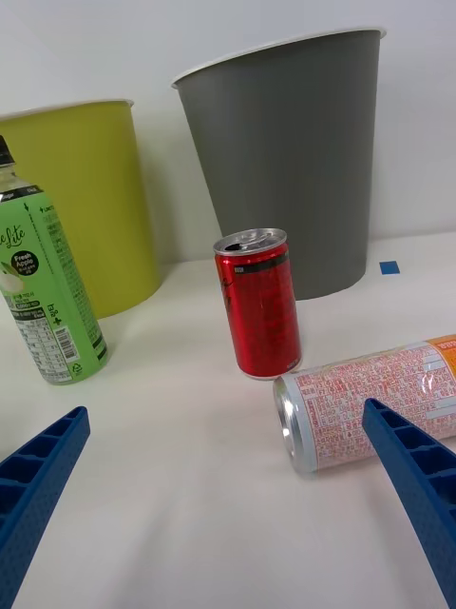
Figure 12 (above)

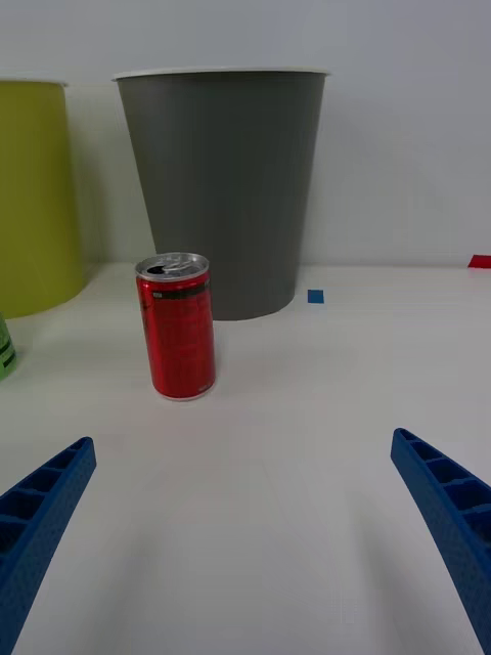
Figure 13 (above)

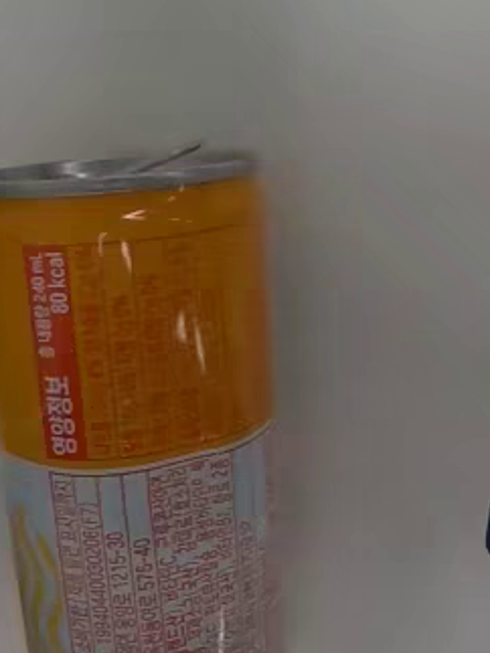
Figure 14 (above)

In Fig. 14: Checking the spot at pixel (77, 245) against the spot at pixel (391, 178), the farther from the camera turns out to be the spot at pixel (391, 178).
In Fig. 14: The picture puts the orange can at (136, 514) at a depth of 12.8 cm.
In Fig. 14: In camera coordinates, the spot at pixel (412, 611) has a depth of 17.7 cm.
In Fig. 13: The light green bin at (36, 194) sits 40.4 cm from the camera.
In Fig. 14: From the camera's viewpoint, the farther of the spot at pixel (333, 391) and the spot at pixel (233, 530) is the spot at pixel (333, 391).
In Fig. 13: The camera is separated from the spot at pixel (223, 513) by 22.9 cm.
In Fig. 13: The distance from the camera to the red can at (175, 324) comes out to 28.3 cm.
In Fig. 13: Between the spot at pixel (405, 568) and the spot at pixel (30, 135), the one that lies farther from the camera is the spot at pixel (30, 135).
